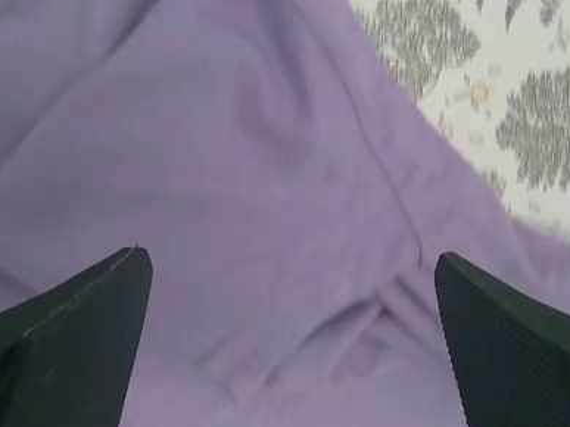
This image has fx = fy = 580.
**Operator question: is the lavender shirt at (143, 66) to the gripper's left in this view? Write 1 for yes and 0 for no.**
1

**How far from the camera would you say the lavender shirt is?**
Somewhere near 23.9 centimetres.

